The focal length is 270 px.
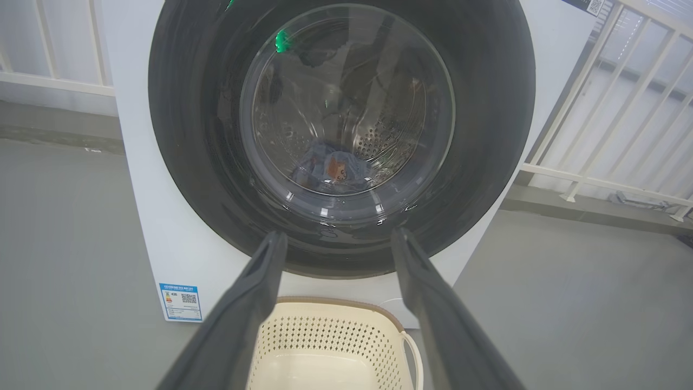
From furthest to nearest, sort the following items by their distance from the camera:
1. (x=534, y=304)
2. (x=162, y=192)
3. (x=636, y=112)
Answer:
1. (x=636, y=112)
2. (x=534, y=304)
3. (x=162, y=192)

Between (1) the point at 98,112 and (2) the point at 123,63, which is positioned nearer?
(2) the point at 123,63

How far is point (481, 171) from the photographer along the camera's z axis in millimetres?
376

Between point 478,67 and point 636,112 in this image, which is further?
point 636,112

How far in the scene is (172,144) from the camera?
310mm

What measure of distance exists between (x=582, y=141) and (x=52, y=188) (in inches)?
82.09

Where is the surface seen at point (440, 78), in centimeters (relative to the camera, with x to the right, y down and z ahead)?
(12.6, -14.8, 35.1)

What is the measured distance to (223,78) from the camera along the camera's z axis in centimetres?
30.9

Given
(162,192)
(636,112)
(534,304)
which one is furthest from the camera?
(636,112)

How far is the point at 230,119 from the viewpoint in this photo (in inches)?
13.52

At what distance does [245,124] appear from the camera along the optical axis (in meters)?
0.355

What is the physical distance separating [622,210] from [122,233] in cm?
214.5

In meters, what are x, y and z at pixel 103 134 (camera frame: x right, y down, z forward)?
(-0.905, -0.207, 0.964)

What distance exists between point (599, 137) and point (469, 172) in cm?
130.7

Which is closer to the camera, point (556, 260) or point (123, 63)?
point (123, 63)

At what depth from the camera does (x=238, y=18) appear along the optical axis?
0.276 metres

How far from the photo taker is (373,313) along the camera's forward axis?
0.526 meters

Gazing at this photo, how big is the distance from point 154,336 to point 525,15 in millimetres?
805

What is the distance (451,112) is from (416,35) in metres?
0.109

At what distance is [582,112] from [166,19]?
1.519 meters

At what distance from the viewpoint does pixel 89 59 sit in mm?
881

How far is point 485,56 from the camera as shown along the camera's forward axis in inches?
12.06

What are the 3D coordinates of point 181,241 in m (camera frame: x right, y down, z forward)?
(-0.269, 0.086, 0.434)
